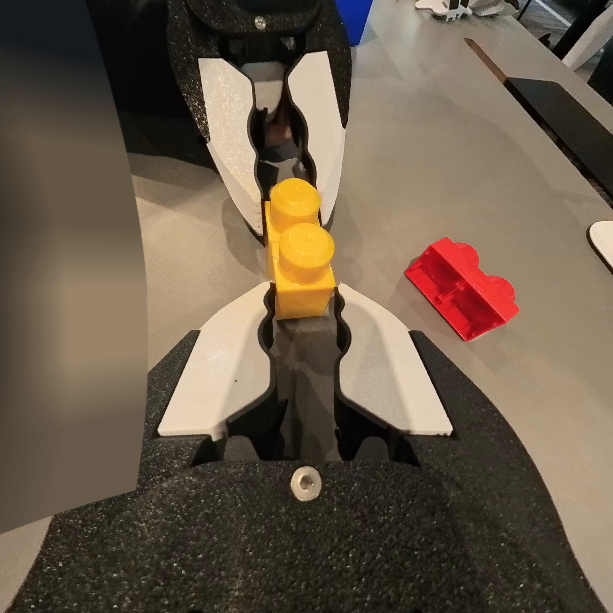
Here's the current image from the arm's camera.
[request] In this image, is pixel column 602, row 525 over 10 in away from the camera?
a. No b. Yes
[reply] a
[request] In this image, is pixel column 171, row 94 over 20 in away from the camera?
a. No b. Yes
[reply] a
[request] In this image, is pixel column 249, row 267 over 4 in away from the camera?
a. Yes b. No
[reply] a
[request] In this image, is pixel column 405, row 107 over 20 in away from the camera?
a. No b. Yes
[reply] a
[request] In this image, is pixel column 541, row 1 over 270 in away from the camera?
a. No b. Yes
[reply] a
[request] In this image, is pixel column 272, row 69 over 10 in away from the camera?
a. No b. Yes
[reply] a
